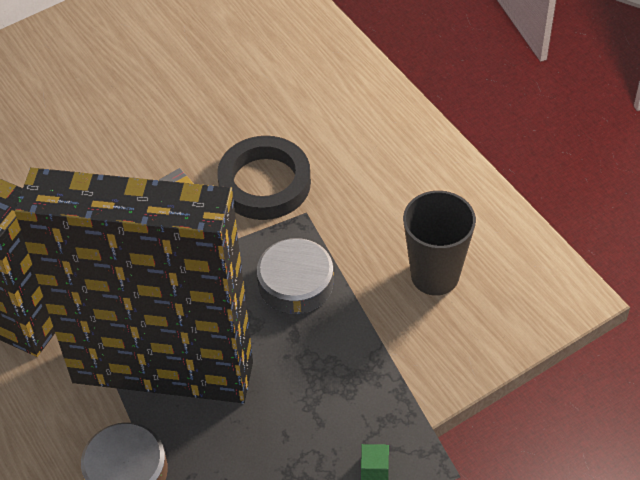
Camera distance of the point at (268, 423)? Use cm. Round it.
Around 143 centimeters.
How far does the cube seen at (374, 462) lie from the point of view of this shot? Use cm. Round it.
The depth is 137 centimeters.
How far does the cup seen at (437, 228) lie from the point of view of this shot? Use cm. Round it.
Roughly 152 centimeters.
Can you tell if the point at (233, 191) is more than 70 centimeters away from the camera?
Yes
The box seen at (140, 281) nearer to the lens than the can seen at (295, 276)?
Yes
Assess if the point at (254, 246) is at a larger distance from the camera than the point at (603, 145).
No
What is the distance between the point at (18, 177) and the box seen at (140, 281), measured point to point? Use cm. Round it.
The distance is about 42 centimeters.
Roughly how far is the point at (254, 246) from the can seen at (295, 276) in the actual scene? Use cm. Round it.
Straight line: 9 centimeters.
